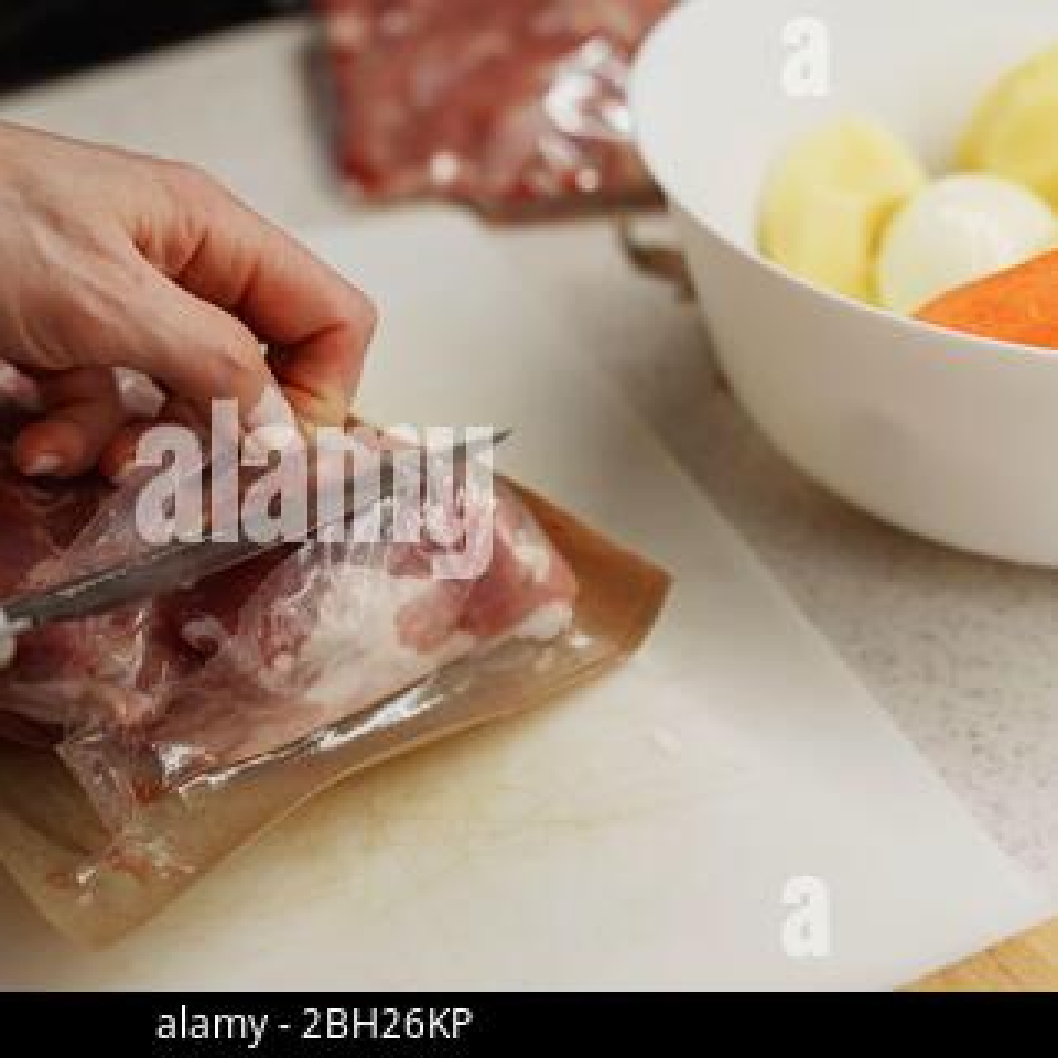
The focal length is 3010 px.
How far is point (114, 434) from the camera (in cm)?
83.9
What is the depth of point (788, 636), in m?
0.853
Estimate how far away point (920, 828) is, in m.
0.797
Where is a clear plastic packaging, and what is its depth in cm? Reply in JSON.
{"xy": [153, 672], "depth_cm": 80.8}
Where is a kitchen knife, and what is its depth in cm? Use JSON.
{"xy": [157, 570], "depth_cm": 75.9}
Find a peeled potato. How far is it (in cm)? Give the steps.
Position in the image: (838, 203)
Edges: (798, 276), (877, 127)
Span in the image = √((877 − 798)² + (276 − 127)²) = 169 px
Physical span ≈ 5.0 cm
Depth = focal length × physical span / span in the image = 3010 × 5.0 / 169 = 89.1 cm
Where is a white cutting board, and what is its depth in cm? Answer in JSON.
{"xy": [563, 785], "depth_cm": 81.8}
